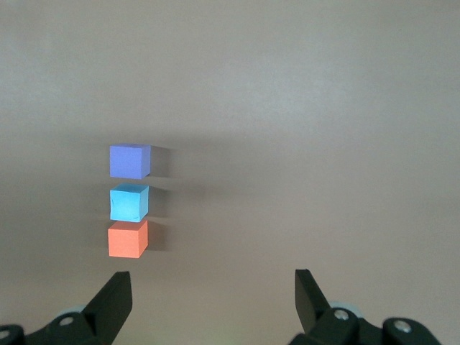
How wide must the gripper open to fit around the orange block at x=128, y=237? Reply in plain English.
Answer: About 7.9 centimeters, judging by the image.
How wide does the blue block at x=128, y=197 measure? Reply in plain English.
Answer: Around 7.1 centimeters across.
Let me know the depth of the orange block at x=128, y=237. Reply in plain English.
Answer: It's roughly 55.8 centimeters from the lens.
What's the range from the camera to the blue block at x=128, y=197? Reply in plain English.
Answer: Estimated at 54.0 centimeters.
